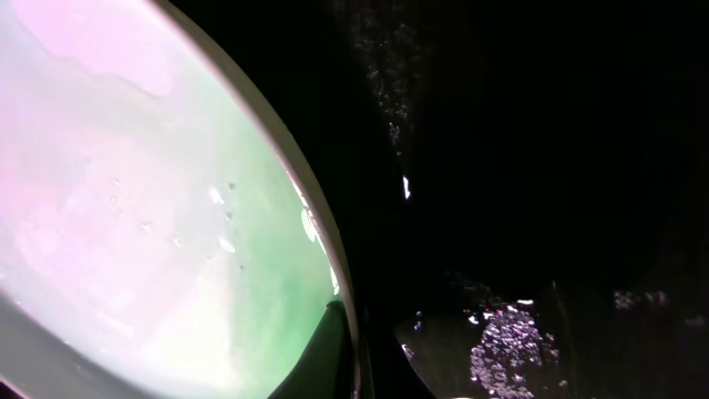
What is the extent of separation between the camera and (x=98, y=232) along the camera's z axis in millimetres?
136

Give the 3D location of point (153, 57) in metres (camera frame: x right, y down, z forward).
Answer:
(-0.054, -0.039, 0.097)

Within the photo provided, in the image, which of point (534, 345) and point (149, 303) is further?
point (149, 303)

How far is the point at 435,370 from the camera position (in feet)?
0.35

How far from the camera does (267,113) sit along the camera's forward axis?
0.301 feet

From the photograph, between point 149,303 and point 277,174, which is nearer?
point 277,174

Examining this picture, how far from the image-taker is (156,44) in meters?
0.10

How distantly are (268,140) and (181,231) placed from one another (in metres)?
0.05

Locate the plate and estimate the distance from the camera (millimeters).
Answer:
(145, 222), 125 millimeters

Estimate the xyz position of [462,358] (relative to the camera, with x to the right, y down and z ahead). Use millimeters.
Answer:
(31, 45, 100)

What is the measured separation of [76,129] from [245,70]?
2.75 inches

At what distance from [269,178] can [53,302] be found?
0.452 ft

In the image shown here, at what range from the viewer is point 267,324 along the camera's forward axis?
0.12m

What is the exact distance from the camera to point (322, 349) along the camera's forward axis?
70 millimetres

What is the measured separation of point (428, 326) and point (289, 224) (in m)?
0.05

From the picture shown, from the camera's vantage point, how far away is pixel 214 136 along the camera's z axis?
0.10m

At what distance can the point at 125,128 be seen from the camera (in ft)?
0.36

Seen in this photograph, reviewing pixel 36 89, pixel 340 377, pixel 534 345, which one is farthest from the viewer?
pixel 36 89
